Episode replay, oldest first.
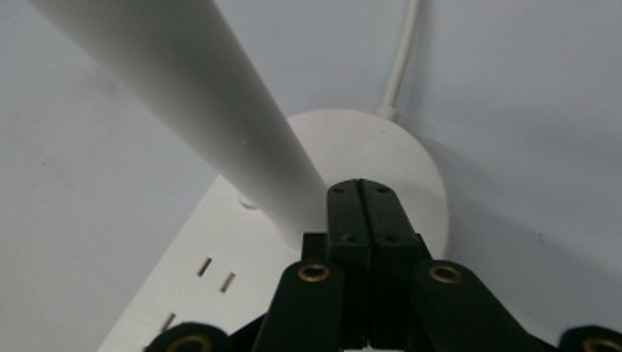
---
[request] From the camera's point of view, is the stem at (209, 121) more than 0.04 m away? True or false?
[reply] True.
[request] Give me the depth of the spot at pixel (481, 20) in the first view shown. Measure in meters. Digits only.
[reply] 0.193
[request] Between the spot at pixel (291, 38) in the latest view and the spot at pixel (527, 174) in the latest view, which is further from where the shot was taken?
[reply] spot at pixel (291, 38) in the latest view
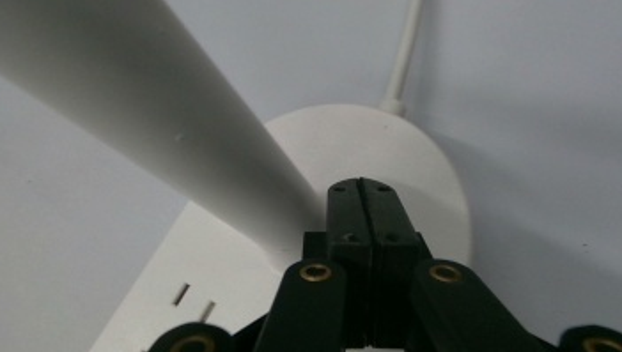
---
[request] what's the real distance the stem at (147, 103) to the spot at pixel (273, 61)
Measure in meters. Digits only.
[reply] 0.157
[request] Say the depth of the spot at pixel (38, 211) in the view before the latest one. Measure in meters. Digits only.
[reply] 0.234
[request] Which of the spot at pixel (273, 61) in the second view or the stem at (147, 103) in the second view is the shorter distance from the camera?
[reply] stem at (147, 103) in the second view
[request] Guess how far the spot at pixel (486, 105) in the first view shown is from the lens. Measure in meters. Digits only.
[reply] 0.173
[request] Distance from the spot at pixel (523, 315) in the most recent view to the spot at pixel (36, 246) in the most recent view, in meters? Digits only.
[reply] 0.232
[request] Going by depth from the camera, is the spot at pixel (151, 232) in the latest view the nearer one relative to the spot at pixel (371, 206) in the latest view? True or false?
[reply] False.
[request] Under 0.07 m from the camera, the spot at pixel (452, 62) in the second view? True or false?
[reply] False.
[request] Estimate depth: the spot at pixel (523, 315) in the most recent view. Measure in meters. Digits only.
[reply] 0.114
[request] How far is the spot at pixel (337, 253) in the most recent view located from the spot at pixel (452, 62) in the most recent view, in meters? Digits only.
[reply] 0.122
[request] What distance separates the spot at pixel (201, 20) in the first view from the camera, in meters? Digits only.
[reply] 0.062
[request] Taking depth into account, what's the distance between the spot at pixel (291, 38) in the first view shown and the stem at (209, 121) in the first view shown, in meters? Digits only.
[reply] 0.170
